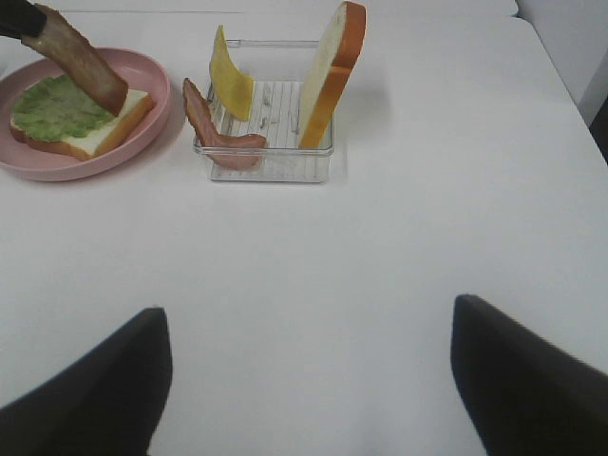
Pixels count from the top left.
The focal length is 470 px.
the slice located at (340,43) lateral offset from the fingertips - 4 cm to the right
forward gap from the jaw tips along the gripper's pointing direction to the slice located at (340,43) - 34 cm
